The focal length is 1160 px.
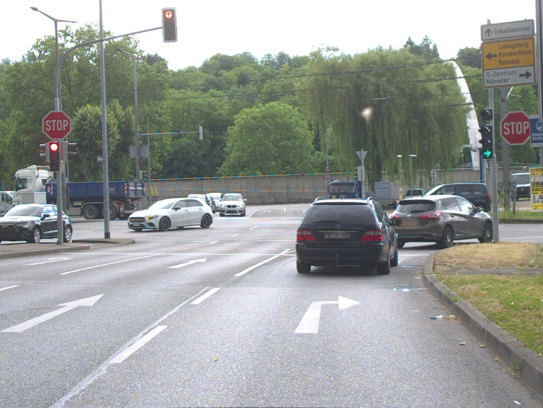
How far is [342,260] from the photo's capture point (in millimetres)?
21503

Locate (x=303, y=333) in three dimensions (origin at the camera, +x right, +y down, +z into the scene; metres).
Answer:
(0.35, 1.37, 12.47)

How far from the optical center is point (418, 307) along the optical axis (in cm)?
1539

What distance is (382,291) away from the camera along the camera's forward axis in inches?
713

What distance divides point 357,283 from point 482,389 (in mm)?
11143

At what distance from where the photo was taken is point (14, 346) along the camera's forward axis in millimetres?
11271

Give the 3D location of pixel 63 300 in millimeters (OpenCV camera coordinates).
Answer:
(-2917, 1338, 16271)

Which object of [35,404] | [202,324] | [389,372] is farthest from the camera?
[202,324]

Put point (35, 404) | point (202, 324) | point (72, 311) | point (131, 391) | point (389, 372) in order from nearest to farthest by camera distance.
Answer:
point (35, 404) → point (131, 391) → point (389, 372) → point (202, 324) → point (72, 311)

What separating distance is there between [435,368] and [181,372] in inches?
85.0

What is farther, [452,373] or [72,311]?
[72,311]

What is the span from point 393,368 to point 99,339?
3.38 meters

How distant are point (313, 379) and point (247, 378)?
534mm

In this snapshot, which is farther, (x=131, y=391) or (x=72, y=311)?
(x=72, y=311)

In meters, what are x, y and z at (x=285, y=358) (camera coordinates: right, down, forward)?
(0.13, 1.39, 10.54)

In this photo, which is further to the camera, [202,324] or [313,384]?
[202,324]

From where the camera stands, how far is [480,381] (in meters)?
9.27

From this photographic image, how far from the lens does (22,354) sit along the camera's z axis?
10.7 meters

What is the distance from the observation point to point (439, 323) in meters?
13.4

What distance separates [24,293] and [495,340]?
27.9 ft

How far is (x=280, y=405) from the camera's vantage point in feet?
27.1

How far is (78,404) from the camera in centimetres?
829

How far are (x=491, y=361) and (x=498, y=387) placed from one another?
52.6 inches
